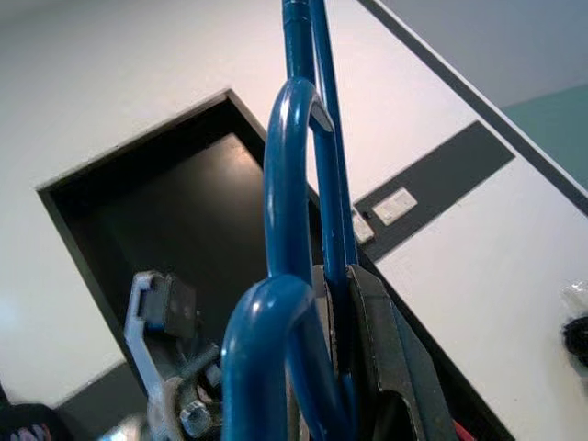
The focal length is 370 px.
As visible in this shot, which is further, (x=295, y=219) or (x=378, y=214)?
(x=378, y=214)

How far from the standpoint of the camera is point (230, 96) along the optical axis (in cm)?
142.4

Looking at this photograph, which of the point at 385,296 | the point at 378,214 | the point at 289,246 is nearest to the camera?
the point at 289,246

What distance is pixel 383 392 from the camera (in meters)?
0.065

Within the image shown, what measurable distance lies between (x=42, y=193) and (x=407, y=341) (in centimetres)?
154.7

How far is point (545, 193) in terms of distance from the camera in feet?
4.436

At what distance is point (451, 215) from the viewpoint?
1.309 metres

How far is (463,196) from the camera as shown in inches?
52.55

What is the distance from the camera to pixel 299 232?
6.5cm

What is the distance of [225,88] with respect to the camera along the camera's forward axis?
1.477 meters

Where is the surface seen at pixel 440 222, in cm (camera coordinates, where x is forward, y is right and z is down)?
(129.8, 51.0, 2.5)

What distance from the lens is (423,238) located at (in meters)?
1.277

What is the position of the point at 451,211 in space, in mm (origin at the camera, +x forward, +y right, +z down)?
(1313, 555, -13)

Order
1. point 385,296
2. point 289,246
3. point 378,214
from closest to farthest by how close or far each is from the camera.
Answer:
point 289,246
point 385,296
point 378,214

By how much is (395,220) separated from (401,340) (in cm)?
126.0

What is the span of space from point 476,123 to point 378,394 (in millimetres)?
1585

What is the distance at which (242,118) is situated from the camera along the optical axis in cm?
144.0

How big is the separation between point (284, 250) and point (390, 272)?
1227 mm

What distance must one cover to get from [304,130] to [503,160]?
1547 millimetres

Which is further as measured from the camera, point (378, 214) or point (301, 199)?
point (378, 214)

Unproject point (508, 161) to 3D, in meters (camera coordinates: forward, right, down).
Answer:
(1.389, 0.802, -0.203)

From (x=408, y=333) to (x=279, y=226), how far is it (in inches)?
1.86

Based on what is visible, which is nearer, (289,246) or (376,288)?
(289,246)
